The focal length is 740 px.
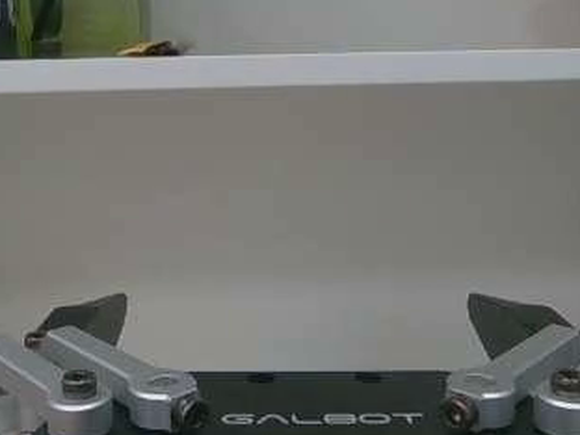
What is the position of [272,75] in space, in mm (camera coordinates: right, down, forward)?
(-10, -81, 412)

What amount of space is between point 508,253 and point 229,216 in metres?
0.266

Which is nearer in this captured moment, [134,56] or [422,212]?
[134,56]

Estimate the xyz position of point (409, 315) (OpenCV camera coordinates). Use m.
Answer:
(0.112, 0.090, 0.710)

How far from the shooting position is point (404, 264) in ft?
2.294

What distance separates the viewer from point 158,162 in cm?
65.5

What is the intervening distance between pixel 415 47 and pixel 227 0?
0.571ft

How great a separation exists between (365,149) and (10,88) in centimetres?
35.4

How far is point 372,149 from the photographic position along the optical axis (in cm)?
67.3

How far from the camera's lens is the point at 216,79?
0.409 metres

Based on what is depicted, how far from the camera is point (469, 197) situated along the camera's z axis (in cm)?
69.3

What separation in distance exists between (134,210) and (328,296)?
195 millimetres

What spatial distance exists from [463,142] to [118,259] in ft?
1.098

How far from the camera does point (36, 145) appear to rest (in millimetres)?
641

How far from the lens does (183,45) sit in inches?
24.58

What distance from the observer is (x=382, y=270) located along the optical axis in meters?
0.698

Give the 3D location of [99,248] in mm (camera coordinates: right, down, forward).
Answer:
(-173, 27, 666)

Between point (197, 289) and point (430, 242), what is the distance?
0.220 m

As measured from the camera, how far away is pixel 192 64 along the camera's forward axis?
406 millimetres

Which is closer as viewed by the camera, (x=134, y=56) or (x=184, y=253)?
(x=134, y=56)

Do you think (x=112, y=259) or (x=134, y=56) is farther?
(x=112, y=259)
